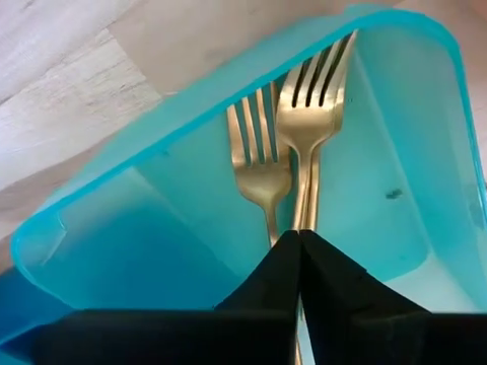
In which direction and by how much should the end effector translate sideways to align with the teal bin located at (144, 238)? I need it in centimeters. Tell me briefly.
Probably 6.8 cm to the left.
What side-to-side motion aligns the claw with the gold fork located at (264, 173)? I need it in centimeters. Tell me briefly.
1.1 cm to the left.
How far away along the pointing direction is the gold fork located at (264, 173) from the gripper fingertips? I need it in centimeters. Tell me briefly.
About 4.6 cm along the axis.
In the tool frame, what's the up-or-down component of the offset to the gold fork located at (264, 173) from the tool axis? I need it in centimeters. Tell me briefly.
About 0.9 cm up.
How deep is the teal bin located at (144, 238) relative to the fingertips, in the gripper's pointing direction? I need it in centimeters. Tell me briefly.
4.1 cm or so.
